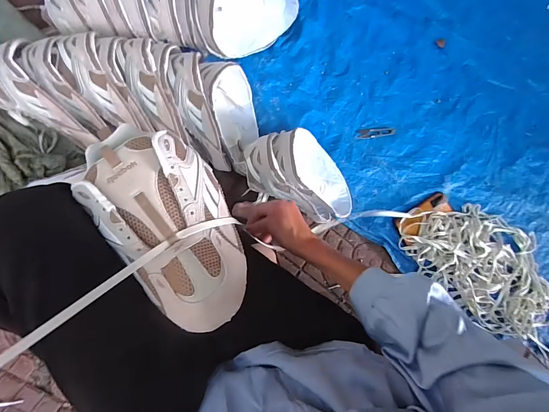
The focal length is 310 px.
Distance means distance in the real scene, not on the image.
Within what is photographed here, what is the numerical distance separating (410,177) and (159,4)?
2.285 feet

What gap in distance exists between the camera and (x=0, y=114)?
1.972 feet

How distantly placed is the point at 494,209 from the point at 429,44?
0.490 metres

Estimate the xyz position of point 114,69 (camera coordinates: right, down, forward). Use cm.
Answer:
(-28.3, -24.2, 55.1)

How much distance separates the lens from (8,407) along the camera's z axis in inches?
23.39

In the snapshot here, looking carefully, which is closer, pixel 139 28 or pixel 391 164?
pixel 139 28

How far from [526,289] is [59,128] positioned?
1.158 m

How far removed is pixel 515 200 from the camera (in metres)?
0.869

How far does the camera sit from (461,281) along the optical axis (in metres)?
0.794

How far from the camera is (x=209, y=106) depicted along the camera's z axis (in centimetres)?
59.3

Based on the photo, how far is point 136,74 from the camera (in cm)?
56.5

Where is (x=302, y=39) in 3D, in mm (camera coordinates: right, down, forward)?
(71, -425, 795)

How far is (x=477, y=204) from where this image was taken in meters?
0.824

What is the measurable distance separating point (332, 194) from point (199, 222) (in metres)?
0.475

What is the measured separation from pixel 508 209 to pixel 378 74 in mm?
519

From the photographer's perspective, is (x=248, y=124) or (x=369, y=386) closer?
(x=369, y=386)

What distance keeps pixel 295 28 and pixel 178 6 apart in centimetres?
30.8

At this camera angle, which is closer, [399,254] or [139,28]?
[139,28]

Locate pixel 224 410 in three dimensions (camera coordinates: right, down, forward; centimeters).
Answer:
(-5.3, 21.6, 32.9)

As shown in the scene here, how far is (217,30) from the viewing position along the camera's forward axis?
0.694m

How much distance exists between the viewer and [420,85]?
85.9 centimetres

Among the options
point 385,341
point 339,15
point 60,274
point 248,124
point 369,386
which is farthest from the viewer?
point 339,15

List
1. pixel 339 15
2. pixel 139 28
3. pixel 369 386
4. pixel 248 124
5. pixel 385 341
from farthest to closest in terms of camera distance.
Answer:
1. pixel 339 15
2. pixel 248 124
3. pixel 139 28
4. pixel 385 341
5. pixel 369 386
